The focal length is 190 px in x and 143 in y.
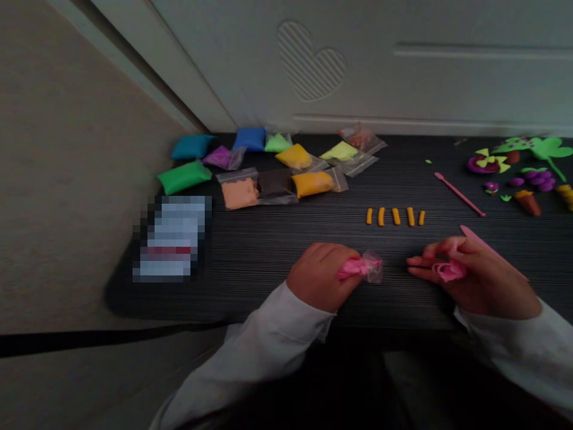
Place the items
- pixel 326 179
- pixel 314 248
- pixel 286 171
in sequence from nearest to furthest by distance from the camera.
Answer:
pixel 314 248
pixel 326 179
pixel 286 171

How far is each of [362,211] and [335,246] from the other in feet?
0.302

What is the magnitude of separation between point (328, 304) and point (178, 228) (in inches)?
9.97

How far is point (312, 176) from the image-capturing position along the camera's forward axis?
26.6 cm

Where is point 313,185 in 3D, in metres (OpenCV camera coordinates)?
(0.037, -0.054, 0.262)

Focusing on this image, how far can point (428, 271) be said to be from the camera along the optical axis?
16.8 cm

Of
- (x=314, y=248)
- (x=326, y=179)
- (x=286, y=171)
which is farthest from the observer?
(x=286, y=171)

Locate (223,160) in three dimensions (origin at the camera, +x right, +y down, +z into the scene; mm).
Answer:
(-89, -109, 321)

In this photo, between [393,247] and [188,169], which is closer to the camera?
[393,247]

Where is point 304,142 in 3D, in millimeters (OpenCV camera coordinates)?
(39, -208, 412)

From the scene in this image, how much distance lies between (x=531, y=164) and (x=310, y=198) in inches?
14.68

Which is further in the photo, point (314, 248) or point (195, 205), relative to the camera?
point (195, 205)

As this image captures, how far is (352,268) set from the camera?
0.590 ft

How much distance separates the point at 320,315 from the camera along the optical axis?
16.8 centimetres

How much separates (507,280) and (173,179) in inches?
16.47

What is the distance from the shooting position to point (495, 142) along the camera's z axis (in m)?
0.242

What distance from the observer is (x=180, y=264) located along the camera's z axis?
27.6 cm

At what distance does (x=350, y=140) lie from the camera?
28.7 cm

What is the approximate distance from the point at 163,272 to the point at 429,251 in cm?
31.8

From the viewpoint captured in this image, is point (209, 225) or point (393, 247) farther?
point (209, 225)

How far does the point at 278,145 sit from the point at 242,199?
0.429ft

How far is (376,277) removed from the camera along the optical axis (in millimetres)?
174

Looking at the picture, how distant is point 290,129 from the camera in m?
0.337
